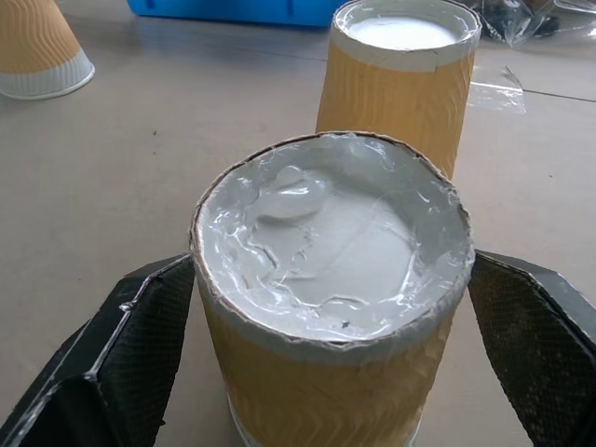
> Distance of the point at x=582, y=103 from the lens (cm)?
24.0 centimetres
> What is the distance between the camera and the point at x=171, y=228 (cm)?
18.5 centimetres
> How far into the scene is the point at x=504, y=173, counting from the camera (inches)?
7.8 inches
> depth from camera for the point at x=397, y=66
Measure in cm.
12.4 centimetres
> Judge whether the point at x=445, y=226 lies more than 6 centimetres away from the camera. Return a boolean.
True
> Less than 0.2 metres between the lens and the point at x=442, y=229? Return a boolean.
True
